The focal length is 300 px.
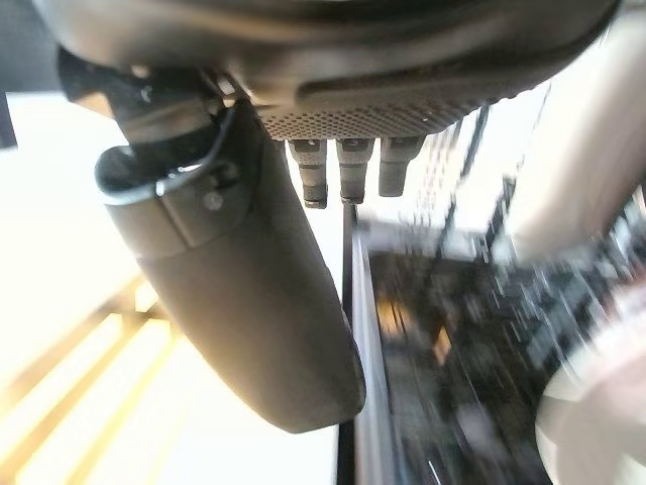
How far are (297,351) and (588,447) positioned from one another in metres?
0.309

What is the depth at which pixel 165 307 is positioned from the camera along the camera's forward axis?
0.223ft

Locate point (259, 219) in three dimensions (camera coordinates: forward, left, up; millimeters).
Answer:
(60, 12, 6)

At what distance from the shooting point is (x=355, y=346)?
0.316 feet

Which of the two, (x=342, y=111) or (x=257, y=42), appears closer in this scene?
(x=257, y=42)

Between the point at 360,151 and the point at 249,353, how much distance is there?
9.5cm

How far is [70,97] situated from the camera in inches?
1.99

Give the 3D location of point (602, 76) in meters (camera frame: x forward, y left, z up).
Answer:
(0.211, -0.198, 0.122)

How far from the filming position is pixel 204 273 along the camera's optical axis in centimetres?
6.1

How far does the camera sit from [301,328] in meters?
0.072

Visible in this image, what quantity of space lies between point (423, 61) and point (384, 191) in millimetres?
95

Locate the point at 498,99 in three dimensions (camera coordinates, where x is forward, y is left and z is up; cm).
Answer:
(6.5, -3.8, 3.2)

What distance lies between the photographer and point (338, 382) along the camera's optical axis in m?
0.085

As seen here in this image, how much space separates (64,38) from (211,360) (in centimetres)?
6.5

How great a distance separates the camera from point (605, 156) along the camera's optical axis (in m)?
0.233

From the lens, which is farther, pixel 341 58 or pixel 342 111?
pixel 342 111

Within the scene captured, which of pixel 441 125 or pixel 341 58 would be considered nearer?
pixel 341 58

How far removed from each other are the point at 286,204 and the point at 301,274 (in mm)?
16

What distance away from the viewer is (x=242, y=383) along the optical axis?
0.251ft

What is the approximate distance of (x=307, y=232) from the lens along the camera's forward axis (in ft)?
0.242

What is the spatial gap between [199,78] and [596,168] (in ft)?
0.996
